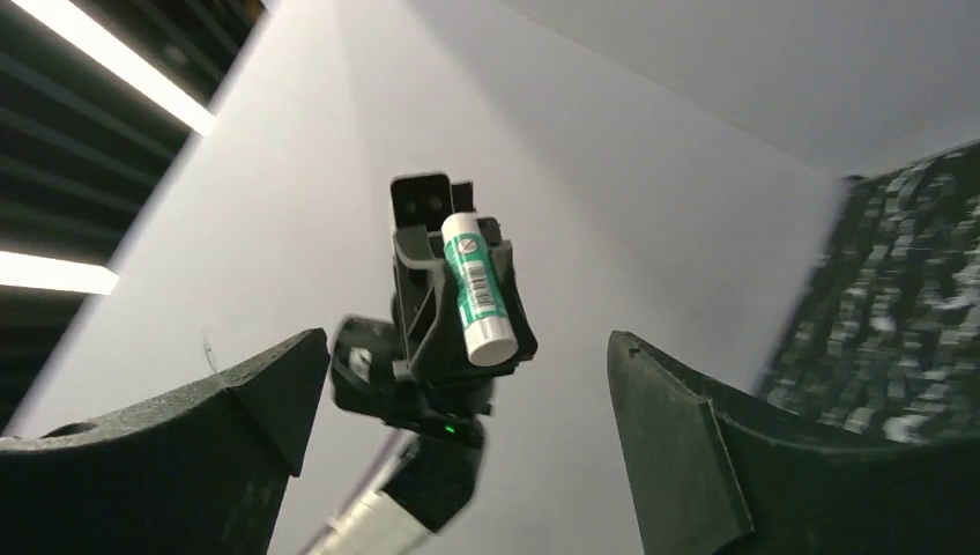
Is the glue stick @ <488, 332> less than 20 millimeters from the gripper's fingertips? No
